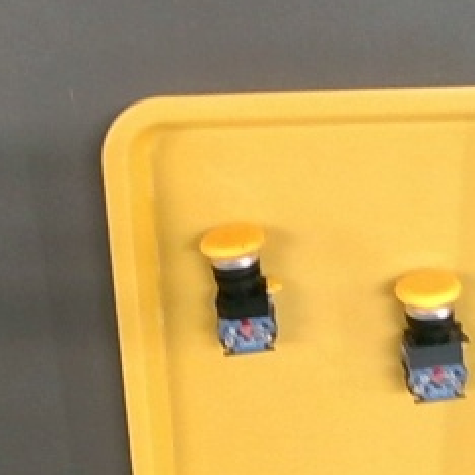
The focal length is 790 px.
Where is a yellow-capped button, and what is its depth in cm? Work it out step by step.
Pixel: (433, 287)
Endpoints: (394, 290), (459, 290)
Size in the image = 459 - 394 = 65 px
True size ~ 3.8 cm
Depth = focal length * true size / size in the image = 790 * 3.8 / 65 = 46.2 cm
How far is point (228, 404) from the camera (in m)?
0.541
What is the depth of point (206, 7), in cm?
44.8
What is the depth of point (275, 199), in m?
0.485
